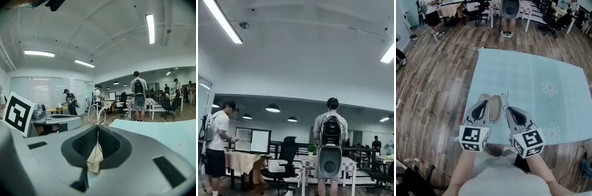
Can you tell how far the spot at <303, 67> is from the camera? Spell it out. twelve feet
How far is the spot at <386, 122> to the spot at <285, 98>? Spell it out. twelve feet
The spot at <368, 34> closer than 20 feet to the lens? yes
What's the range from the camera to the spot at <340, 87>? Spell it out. eleven feet
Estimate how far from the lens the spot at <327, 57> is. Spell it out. twelve feet
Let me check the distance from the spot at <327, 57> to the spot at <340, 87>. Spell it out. three feet
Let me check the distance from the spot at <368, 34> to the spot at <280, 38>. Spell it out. seven feet
